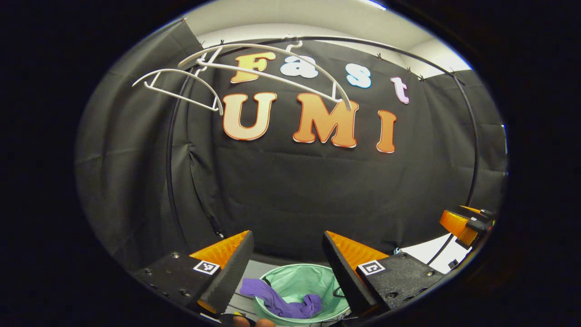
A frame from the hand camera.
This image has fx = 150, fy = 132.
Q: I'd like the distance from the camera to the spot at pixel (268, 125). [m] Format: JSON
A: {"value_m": 0.733}
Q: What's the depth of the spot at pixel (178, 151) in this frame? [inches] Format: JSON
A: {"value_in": 24.0}
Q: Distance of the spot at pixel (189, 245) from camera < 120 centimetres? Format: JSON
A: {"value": true}
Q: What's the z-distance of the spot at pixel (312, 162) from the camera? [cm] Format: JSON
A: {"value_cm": 73.6}
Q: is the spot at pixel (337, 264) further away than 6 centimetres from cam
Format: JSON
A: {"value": true}
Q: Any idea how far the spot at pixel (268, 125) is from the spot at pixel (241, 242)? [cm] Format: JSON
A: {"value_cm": 69.8}
